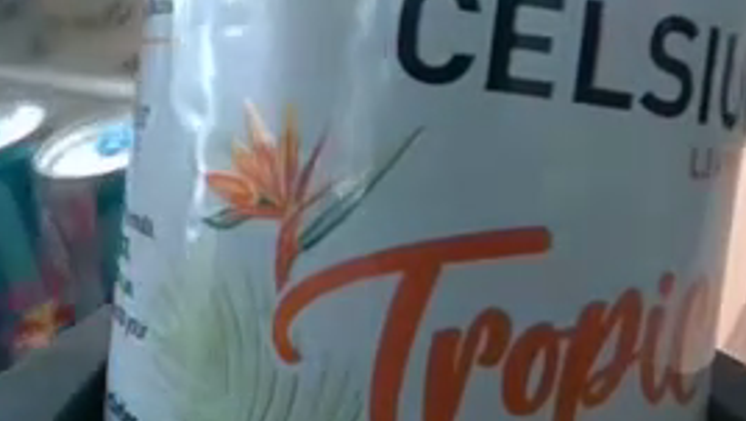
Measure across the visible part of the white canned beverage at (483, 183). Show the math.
Actual span: about 4.8 cm
Endpoints: (134, 147), (726, 209)
Span in pixels = sqrt((726 - 134)^2 + (209 - 147)^2) = 595 px
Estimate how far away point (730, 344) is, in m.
0.422
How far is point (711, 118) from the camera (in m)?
0.070
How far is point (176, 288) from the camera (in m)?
0.071
